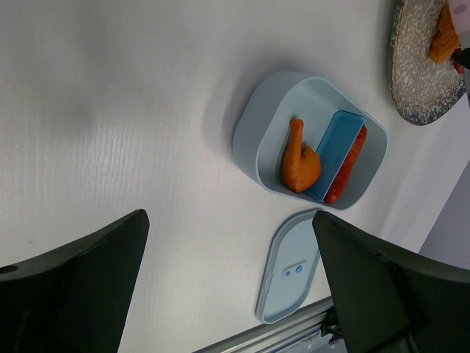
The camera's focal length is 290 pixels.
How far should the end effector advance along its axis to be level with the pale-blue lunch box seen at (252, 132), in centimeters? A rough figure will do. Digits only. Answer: 9
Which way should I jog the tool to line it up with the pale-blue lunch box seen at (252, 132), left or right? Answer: right
